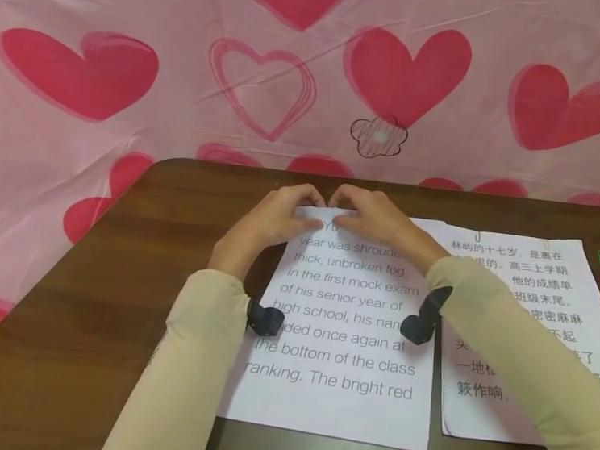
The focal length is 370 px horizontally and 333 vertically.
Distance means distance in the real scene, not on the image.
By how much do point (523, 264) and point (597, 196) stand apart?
0.685 ft

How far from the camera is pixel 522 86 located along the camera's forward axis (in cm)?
43.3

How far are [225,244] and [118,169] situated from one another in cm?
30.4

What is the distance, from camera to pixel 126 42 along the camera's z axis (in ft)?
1.656

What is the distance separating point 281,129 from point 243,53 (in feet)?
0.407

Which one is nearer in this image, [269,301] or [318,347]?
[318,347]

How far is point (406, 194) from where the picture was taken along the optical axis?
62.4cm

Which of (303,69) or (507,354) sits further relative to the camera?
(303,69)

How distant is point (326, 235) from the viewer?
52.1cm

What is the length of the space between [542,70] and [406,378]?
0.439m

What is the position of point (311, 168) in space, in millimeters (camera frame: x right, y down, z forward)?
(19, -106, 645)

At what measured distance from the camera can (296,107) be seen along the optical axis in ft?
1.807

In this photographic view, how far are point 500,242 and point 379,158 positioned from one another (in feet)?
0.773

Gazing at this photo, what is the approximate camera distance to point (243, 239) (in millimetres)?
425

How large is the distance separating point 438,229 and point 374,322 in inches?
7.45

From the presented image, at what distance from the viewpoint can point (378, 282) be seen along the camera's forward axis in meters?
0.475

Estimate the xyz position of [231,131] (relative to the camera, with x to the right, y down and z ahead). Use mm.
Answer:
(-104, -163, 625)

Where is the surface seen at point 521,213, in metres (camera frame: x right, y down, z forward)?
(0.353, -0.020, 0.544)

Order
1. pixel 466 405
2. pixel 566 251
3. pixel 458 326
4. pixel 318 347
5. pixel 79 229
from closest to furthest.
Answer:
pixel 458 326
pixel 466 405
pixel 318 347
pixel 566 251
pixel 79 229

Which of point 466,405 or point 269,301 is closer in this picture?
point 466,405

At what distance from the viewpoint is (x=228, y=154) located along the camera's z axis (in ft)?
2.186

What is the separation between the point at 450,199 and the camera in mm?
605

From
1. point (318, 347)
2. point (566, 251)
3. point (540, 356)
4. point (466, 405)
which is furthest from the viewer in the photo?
point (566, 251)
